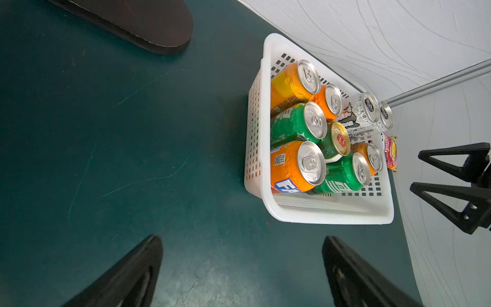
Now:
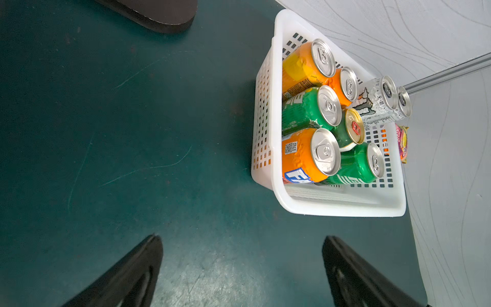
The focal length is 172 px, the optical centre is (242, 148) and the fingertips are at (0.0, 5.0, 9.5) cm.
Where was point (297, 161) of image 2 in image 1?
[285, 172]
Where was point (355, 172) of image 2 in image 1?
[343, 181]
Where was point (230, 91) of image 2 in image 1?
[223, 106]
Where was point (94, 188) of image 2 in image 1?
[93, 200]
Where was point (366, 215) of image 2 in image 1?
[355, 223]
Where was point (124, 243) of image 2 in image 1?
[121, 252]
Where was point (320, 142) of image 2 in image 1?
[306, 154]
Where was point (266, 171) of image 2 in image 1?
[256, 181]
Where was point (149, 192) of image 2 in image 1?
[145, 203]
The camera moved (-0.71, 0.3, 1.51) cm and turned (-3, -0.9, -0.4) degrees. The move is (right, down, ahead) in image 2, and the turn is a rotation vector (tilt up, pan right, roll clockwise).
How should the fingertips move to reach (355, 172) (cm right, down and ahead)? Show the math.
Same point in image 1: (343, 181)
Lens distortion: small
Without the rotation = (343, 181) rotated by (3, 0.9, 0.4) degrees = (346, 173)
Disparity in x = 346 - 355 = -9 px, too small to triangulate
Depth ~ 27.0 cm
Right of the camera ~ 17.6 cm
Down from the camera ~ 3.5 cm
Offset = (right, down, depth) - fingertips = (17.6, 3.5, 27.0) - (0.0, 5.0, 9.5) = (17.6, -1.5, 17.5) cm
Between the fingers? no
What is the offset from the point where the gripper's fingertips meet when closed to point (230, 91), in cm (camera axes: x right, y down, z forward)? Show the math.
Same point in image 1: (223, 106)
Lens distortion: small
Without the rotation = (223, 106) rotated by (3, 0.9, 0.4) degrees = (226, 96)
Disparity in y = 96 - 91 = 5 px, too small to triangulate
Depth ~ 29.2 cm
Right of the camera ~ -2.2 cm
Down from the camera ~ -9.1 cm
Offset = (right, down, depth) - fingertips = (-2.2, -9.1, 29.2) - (0.0, 5.0, 9.5) = (-2.2, -14.1, 19.7) cm
Between the fingers? no
